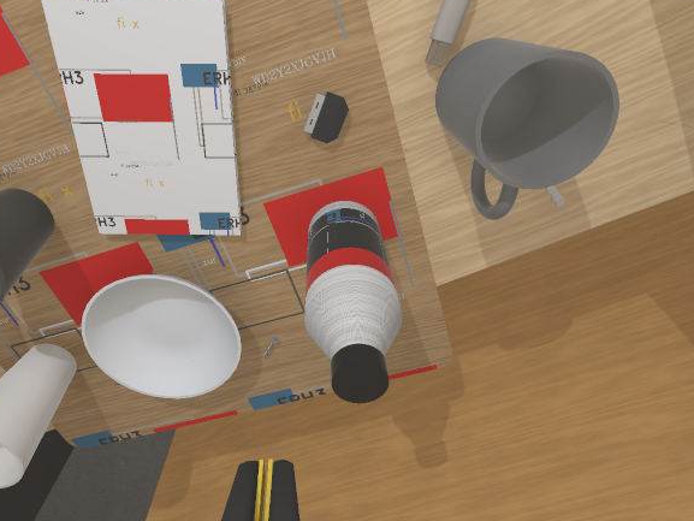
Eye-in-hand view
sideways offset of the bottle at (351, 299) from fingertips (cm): right 3.6
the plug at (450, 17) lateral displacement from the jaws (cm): right 10.7
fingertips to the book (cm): 28.7
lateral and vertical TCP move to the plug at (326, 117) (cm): right 2.7; up 1.7
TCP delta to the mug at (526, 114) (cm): right 17.5; up 1.8; forward 26.4
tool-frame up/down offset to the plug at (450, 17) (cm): up 8.3
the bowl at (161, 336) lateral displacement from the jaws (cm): left 13.0
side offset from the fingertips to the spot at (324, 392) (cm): right 3.0
